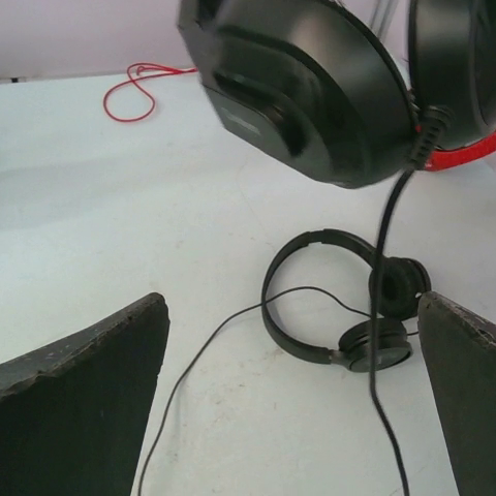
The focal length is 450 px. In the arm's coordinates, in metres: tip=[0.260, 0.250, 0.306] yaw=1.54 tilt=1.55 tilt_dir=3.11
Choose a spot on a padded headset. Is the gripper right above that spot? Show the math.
Padded headset: pixel (303, 83)
Where the gripper would land: (232, 481)
Gap right in the image ≈ -0.004 m
Gap up in the image ≈ 0.047 m
Image right, in the arm's axes = (cos(yaw), sin(yaw)) = (cos(1.54), sin(1.54)) = (0.031, 1.000)
Image up, in the arm's axes = (-sin(yaw), cos(yaw)) = (-1.000, 0.031)
Move = gap right × image right + gap up × image up = -0.004 × (0.031, 1.000) + 0.047 × (-1.000, 0.031) = (-0.047, -0.003) m
Goal = tip + move = (0.260, 0.250) + (-0.047, -0.003) = (0.213, 0.247) m
Length of the move = √((-0.047)² + (-0.003)²) = 0.047 m
Lined up (within 0.02 m)? 0.047 ≥ 0.02, so no
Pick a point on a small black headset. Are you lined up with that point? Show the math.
Small black headset: pixel (406, 283)
Where the gripper would land: (232, 481)
Gap right in the image ≈ 0.161 m
Gap up in the image ≈ 0.177 m
Image right, in the arm's axes = (cos(yaw), sin(yaw)) = (cos(1.54), sin(1.54)) = (0.031, 1.000)
Image up, in the arm's axes = (-sin(yaw), cos(yaw)) = (-1.000, 0.031)
Move = gap right × image right + gap up × image up = 0.161 × (0.031, 1.000) + 0.177 × (-1.000, 0.031) = (-0.172, 0.166) m
Goal = tip + move = (0.260, 0.250) + (-0.172, 0.166) = (0.088, 0.416) m
Length of the move = √((-0.172)² + 0.166²) = 0.239 m
Lined up (within 0.02 m)? 0.239 ≥ 0.02, so no
